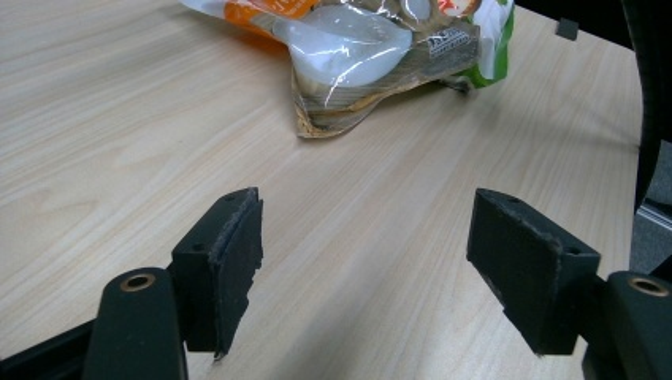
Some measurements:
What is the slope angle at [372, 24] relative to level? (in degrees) 11°
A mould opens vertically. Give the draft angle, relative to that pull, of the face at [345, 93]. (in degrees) 43°
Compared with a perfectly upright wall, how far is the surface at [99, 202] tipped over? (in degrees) 90°
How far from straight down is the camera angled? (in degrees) 39°
